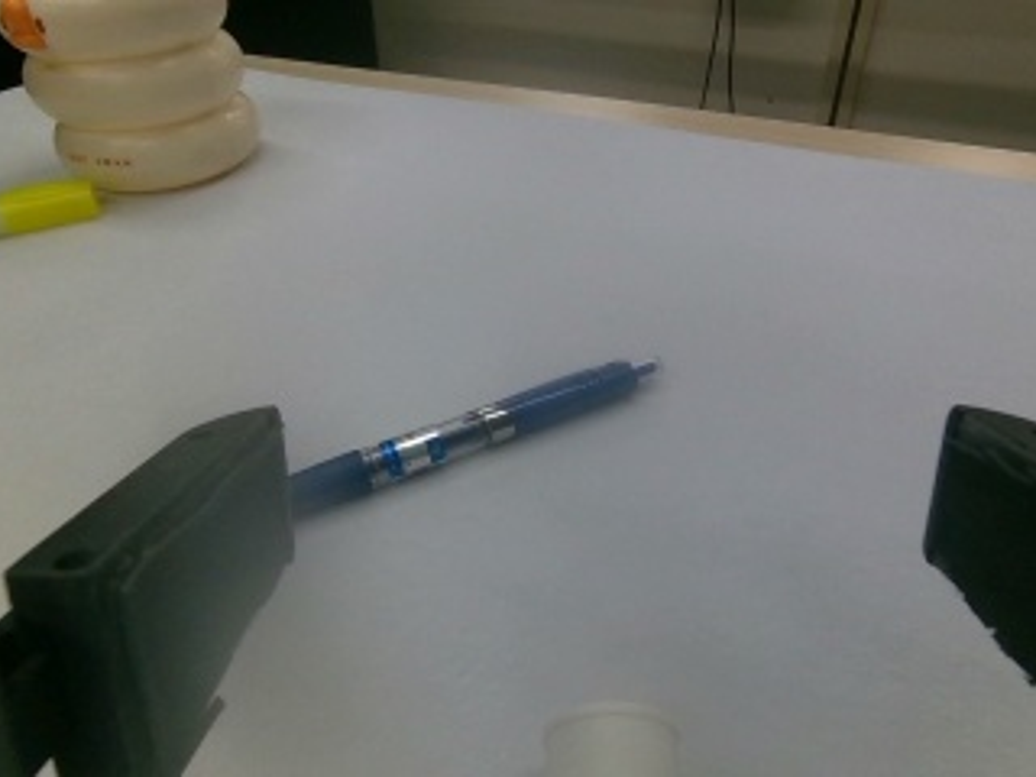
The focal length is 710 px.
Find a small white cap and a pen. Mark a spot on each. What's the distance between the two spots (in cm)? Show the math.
Small white cap: at (603, 743), depth ≈ 13.8 cm
Pen: at (474, 435), depth ≈ 20.1 cm
Difference across the image ≈ 6.4 cm
Depth difference = 20.1 - 13.8 = 6.3 cm
Total distance = √(difference across the image² + depth difference²) = √(6.4² + 6.3²) = 9.0 cm
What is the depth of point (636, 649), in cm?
15.6
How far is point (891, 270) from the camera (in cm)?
27.5
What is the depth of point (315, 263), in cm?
29.7
